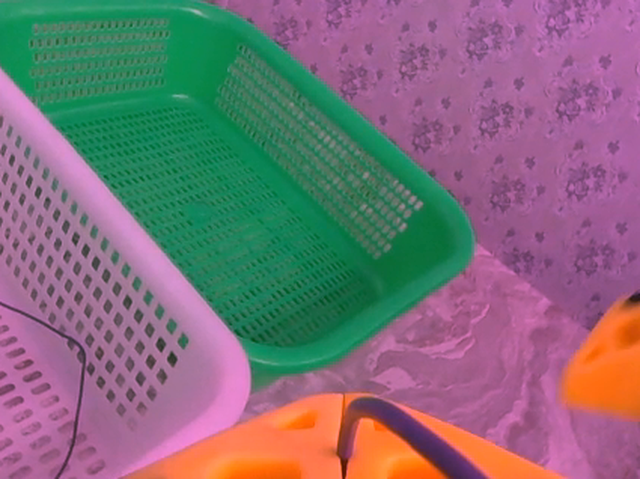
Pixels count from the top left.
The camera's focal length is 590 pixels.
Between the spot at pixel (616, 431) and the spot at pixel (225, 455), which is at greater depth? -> the spot at pixel (616, 431)
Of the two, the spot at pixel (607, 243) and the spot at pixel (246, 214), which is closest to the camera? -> The closer one is the spot at pixel (246, 214).
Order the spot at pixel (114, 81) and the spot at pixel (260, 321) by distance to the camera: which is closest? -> The spot at pixel (260, 321), by the look of it.
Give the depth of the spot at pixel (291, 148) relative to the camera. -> That's 0.555 m.
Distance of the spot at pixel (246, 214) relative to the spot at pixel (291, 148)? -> Estimated: 0.083 m.
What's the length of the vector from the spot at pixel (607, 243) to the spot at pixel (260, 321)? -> My estimate is 0.397 m.
